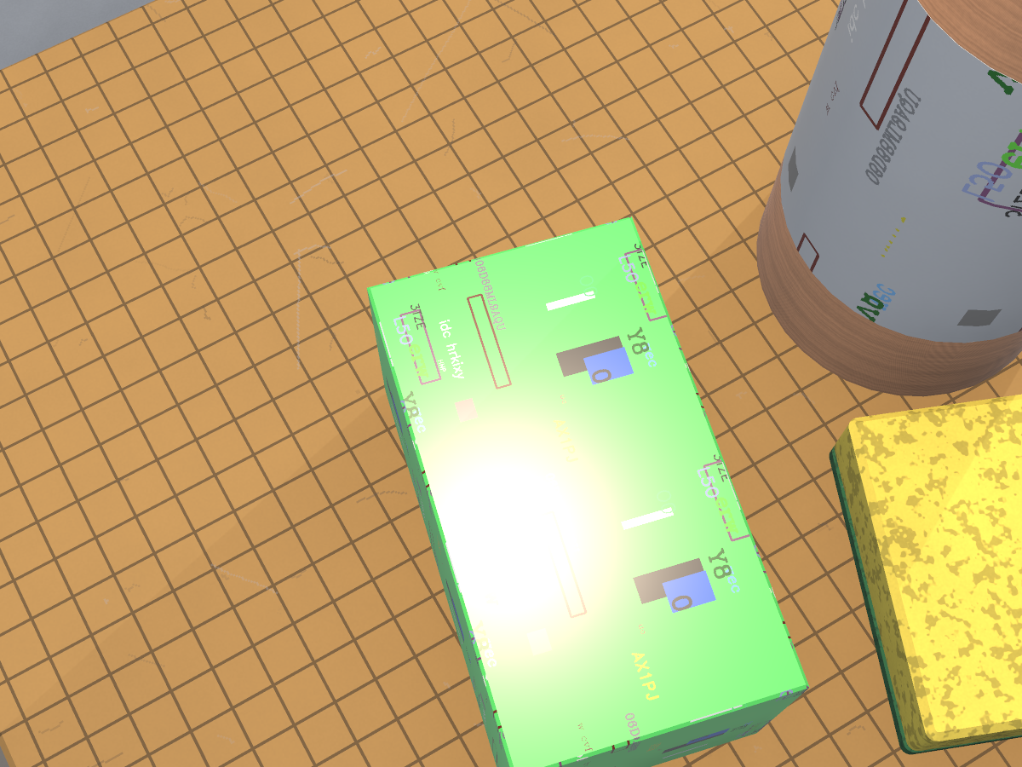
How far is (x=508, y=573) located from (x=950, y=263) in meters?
0.129

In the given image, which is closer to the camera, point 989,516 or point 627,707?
point 627,707

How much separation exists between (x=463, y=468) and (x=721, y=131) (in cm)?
17.1

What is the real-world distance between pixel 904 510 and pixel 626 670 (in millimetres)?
103

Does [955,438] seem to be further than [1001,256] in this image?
Yes

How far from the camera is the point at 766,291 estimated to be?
436 mm

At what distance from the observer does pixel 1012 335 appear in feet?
1.291

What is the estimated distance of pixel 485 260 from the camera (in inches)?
14.28

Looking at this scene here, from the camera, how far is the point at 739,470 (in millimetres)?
419

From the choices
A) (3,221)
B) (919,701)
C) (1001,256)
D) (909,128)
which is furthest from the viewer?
(3,221)

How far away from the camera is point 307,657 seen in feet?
1.305

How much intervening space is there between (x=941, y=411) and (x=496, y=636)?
146mm

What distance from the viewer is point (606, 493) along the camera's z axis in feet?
1.119

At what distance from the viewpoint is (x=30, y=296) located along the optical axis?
43.6cm

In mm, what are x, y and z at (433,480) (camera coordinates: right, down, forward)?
(-18, 22, 342)

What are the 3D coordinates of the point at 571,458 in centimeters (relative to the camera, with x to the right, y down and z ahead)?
(1.4, 1.7, 34.4)

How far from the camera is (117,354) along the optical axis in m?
0.429
